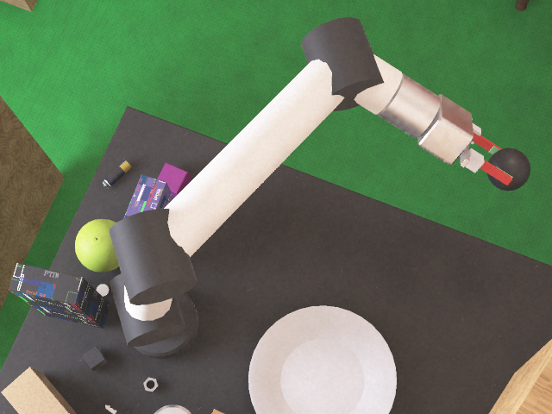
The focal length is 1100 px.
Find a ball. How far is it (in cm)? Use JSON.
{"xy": [511, 166], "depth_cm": 143.2}
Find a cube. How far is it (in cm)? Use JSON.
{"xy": [95, 358], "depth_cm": 161.5}
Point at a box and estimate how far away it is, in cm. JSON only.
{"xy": [59, 295], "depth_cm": 148.0}
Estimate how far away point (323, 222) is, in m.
1.679
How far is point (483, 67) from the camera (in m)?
2.562
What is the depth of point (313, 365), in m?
1.614
